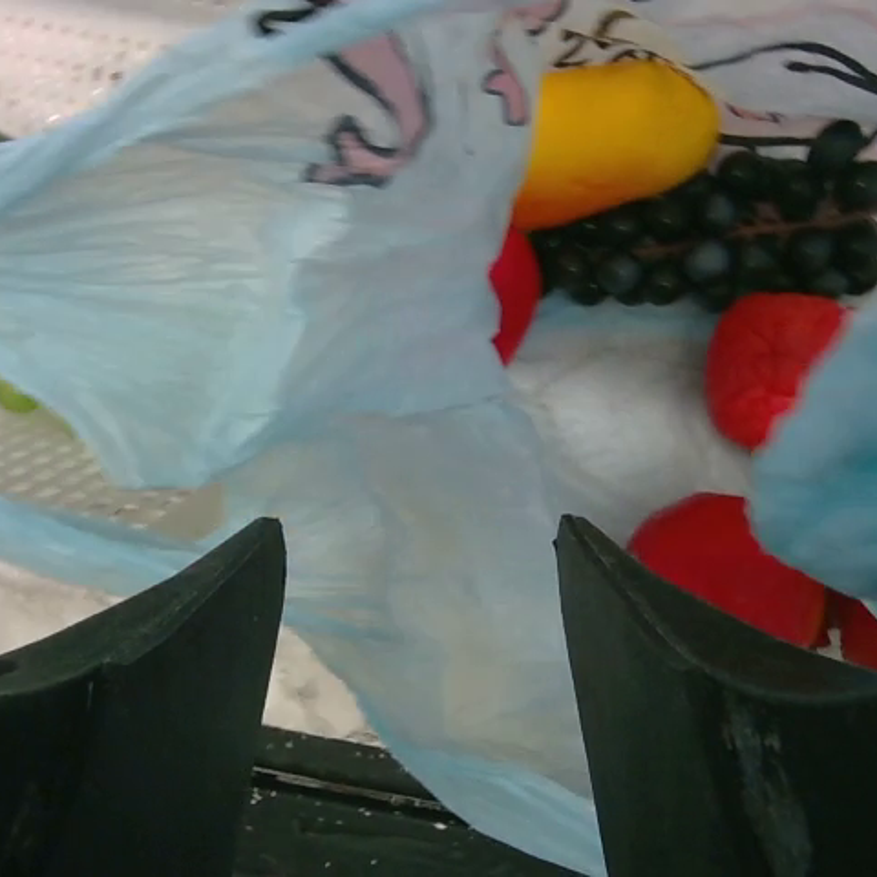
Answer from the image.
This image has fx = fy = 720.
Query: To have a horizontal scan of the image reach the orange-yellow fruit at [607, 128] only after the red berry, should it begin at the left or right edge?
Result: right
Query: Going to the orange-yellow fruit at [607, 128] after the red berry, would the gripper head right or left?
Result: left
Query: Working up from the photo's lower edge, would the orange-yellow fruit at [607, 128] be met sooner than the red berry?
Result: no
